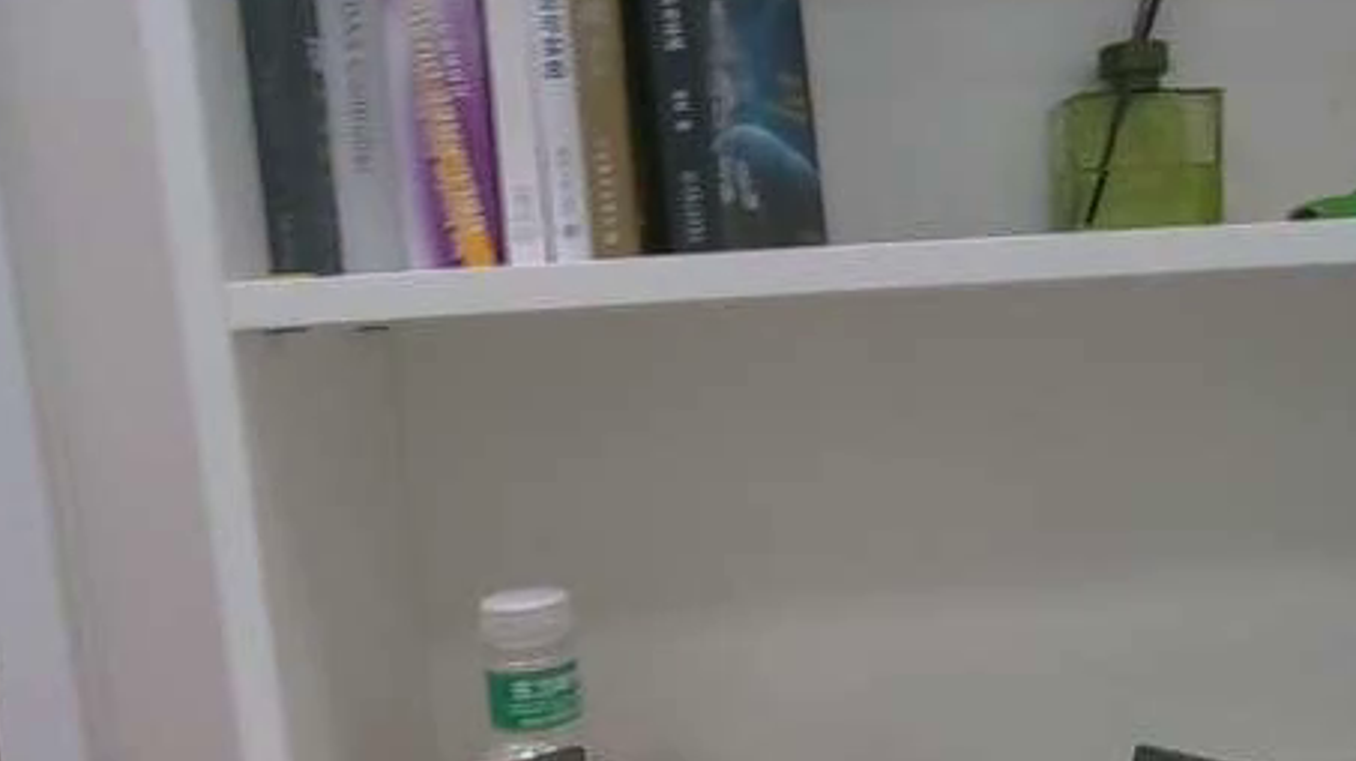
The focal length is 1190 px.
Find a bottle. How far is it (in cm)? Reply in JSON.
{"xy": [1138, 145], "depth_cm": 67.7}
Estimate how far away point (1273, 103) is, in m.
0.72
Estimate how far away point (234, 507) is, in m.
0.47
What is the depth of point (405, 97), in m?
0.51
